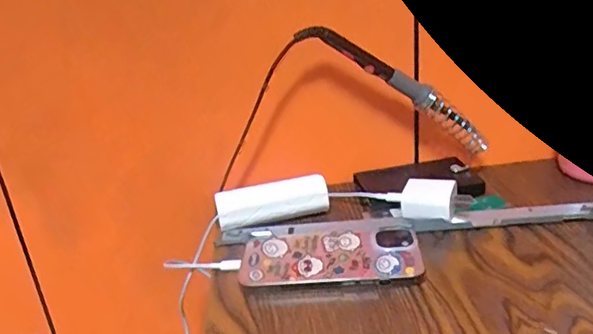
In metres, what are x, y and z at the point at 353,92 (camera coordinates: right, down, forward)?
(0.055, -0.073, 0.520)

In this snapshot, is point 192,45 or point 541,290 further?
point 192,45

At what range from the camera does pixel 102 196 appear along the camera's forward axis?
1.775 ft

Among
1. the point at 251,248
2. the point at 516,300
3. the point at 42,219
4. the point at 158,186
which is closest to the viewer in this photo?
the point at 516,300

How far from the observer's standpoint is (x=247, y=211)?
0.472 m

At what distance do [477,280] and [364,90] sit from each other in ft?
0.693

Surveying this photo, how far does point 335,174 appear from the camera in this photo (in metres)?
0.556

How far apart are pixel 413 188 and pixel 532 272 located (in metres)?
0.116

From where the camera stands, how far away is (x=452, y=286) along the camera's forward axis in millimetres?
394

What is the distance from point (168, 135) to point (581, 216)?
0.384 m

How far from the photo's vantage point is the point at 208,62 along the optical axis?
512mm

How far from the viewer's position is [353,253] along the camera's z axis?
42.5 cm

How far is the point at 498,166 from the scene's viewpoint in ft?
1.838

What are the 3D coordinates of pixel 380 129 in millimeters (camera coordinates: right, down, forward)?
(85, -38, 543)

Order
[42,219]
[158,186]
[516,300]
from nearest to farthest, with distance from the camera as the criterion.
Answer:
[516,300], [42,219], [158,186]

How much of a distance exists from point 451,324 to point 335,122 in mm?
238

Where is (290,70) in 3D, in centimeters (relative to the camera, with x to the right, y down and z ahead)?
(-0.5, -8.9, 48.9)

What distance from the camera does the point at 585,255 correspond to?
16.29 inches

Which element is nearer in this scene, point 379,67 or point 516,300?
point 516,300

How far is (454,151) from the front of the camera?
21.66 inches

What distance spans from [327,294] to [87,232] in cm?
29.3

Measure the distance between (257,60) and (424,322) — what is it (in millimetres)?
314
